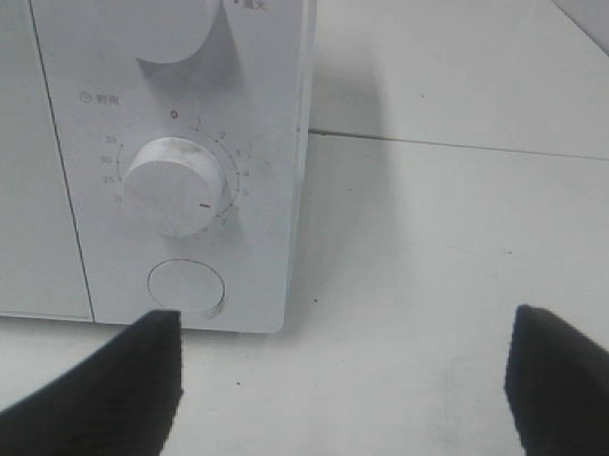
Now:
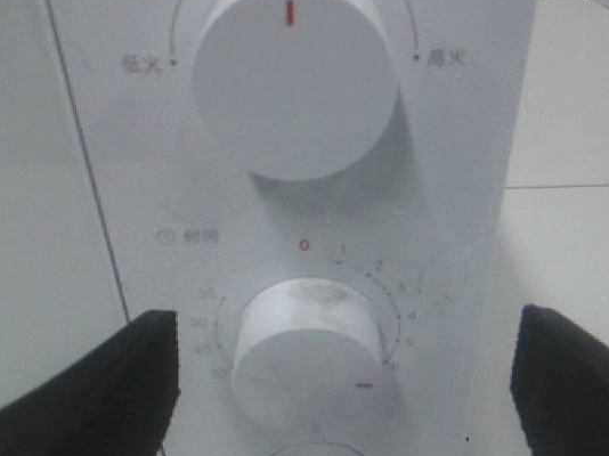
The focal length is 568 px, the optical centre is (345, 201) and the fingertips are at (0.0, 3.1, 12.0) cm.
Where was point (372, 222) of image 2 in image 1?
[217, 105]
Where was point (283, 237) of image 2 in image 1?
[160, 107]
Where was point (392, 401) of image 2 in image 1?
[236, 235]
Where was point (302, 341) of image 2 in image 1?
[164, 169]
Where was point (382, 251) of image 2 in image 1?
[225, 126]
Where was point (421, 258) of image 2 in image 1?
[250, 133]
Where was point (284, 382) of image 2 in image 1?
[153, 195]
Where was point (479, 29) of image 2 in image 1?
out of view
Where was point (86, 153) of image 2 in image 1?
[37, 36]
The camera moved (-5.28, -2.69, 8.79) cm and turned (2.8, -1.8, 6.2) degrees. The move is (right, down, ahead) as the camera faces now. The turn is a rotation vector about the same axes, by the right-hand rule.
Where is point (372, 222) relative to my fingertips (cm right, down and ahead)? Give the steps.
In image 1: (217, 105)
Lens distortion: small
With the camera's turn undone = (217, 105) rotated by (-2.8, 1.8, -6.2) degrees = (228, 147)
Parallax in x = 228 - 372 = -144 px
Pixels from centre = 228 - 345 = -117 px
Depth = (focal length * move right - pixels from centre * move ahead) / parallax = (568 * (-5.28) - (-117) * 8.79) / (-144) = (-2999.04 - (-1028.43)) / (-144) = -1970.61 / (-144) = 13.7 cm
Right of the camera = (x - centre x) * depth / focal length = (372 - 345) * 13.7 / 568 = 0.7 cm
Down from the camera = (y - centre y) * depth / focal length = (222 - 201) * 13.7 / 568 = 0.5 cm
From the fingertips = (right, down, depth) - fingertips = (0.7, 0.5, 13.7) - (0.0, 3.1, 12.0) = (0.7, -2.6, 1.7) cm
If I closed now, would that point be between the fingertips? no
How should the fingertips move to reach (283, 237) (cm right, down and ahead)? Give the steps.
In image 1: (160, 107)
Lens distortion: small
With the camera's turn undone = (160, 107) rotated by (-2.8, 1.8, -6.2) degrees = (173, 155)
Parallax in x = 173 - 283 = -110 px
Pixels from centre = 173 - 345 = -172 px
Depth = (focal length * move right - pixels from centre * move ahead) / parallax = (568 * (-5.28) - (-172) * 8.79) / (-110) = (-2999.04 - (-1511.88)) / (-110) = -1487.16 / (-110) = 13.5 cm
Right of the camera = (x - centre x) * depth / focal length = (283 - 345) * 13.5 / 568 = -1.5 cm
Down from the camera = (y - centre y) * depth / focal length = (237 - 201) * 13.5 / 568 = 0.9 cm
From the fingertips = (right, down, depth) - fingertips = (-1.5, 0.9, 13.5) - (0.0, 3.1, 12.0) = (-1.5, -2.2, 1.5) cm
If I closed now, would that point be between the fingertips? no
